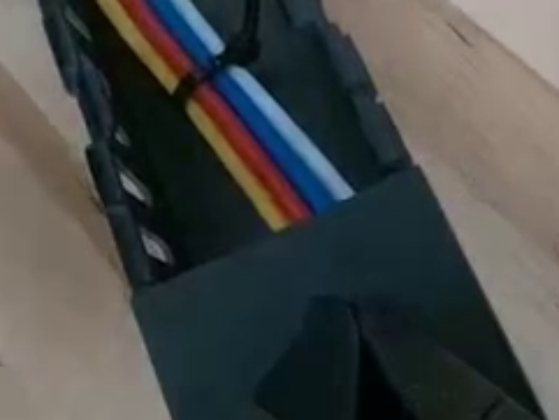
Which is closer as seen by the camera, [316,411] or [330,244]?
[316,411]

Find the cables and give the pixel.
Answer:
(165, 5)

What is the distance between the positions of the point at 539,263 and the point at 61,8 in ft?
0.34

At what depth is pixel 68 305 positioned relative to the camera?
0.545ft

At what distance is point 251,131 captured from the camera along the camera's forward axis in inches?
4.71

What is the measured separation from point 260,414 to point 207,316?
0.128 feet

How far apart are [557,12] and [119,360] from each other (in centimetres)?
11.9

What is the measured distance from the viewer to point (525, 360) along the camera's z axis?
0.14m

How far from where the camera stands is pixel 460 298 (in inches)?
4.06

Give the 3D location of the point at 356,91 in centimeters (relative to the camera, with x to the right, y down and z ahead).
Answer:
(1.2, -1.9, 12.0)

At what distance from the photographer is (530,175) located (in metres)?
0.15

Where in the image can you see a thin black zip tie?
(202, 80)

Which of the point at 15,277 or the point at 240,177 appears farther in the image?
the point at 15,277

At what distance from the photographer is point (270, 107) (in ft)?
0.39

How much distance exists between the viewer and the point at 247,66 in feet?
0.41

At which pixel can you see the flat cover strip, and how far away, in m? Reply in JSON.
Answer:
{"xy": [314, 293], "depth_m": 0.106}

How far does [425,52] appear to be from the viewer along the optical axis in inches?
6.42

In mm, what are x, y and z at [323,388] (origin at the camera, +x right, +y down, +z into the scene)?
(4, 18, 76)

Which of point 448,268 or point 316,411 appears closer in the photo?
point 316,411
